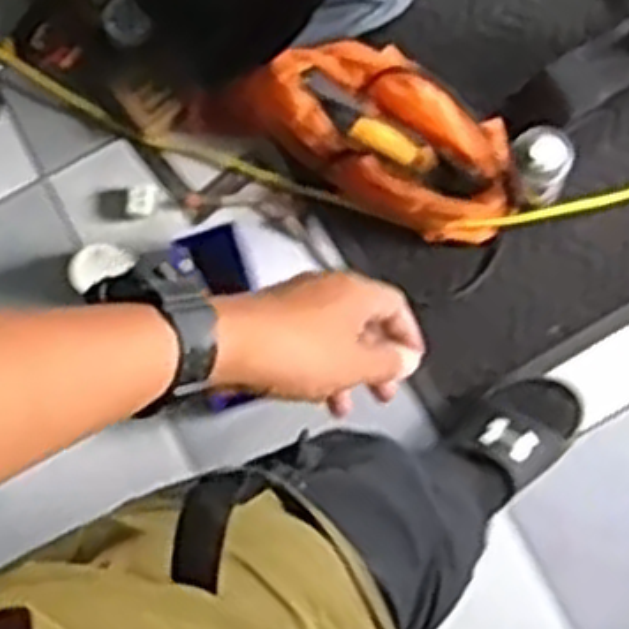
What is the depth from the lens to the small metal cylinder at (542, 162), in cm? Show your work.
Edge pixels: (542, 125), (542, 208)
Physical span across the view ≈ 9.7 cm
Span in the image = 208 - 125 = 83 px
Focal length ≈ 1230 px
Depth = focal length * physical span / span in the image = 1230 * 9.7 / 83 = 143.7 cm
